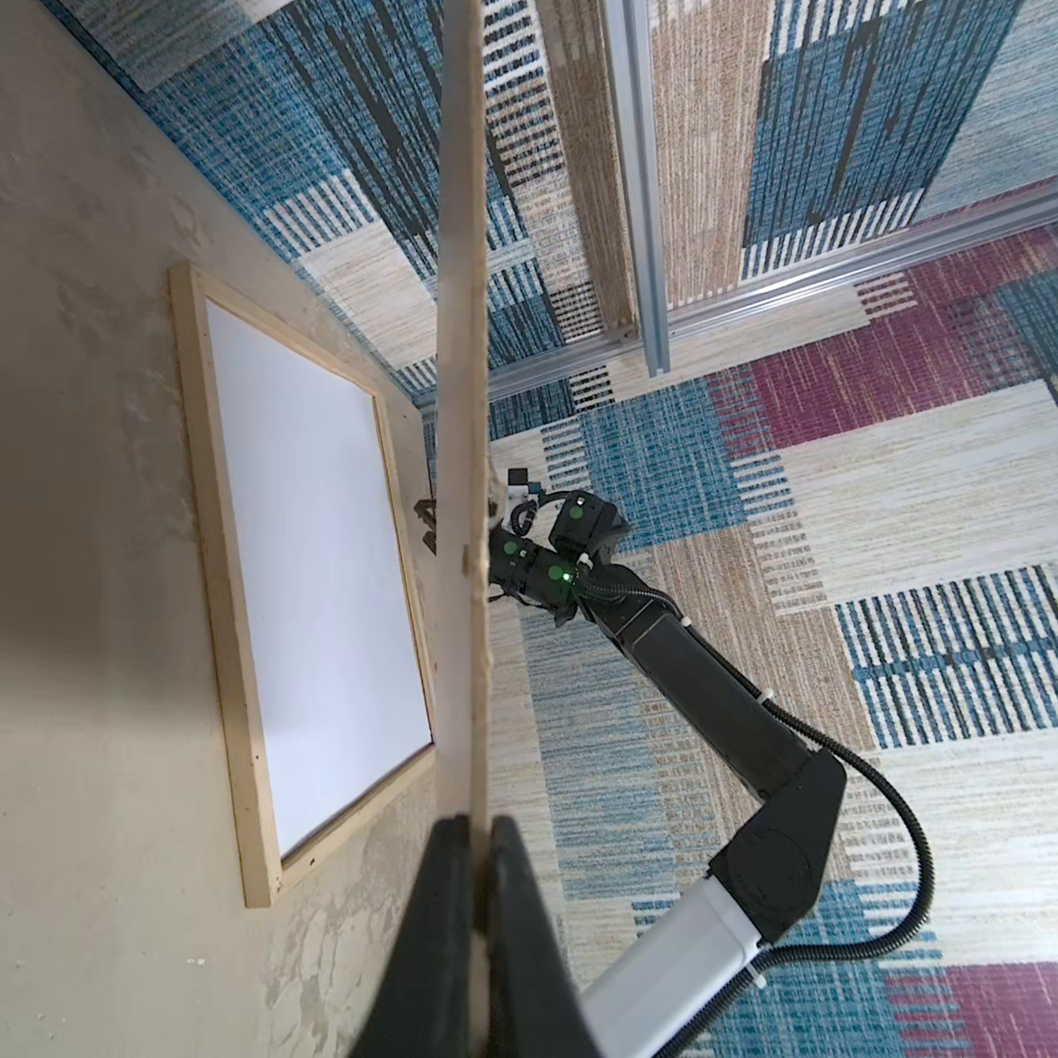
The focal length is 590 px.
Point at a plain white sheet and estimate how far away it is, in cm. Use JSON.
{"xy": [346, 725], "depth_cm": 54.6}
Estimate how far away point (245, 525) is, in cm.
47.9
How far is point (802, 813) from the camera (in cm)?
44.4
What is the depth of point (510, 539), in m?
0.68
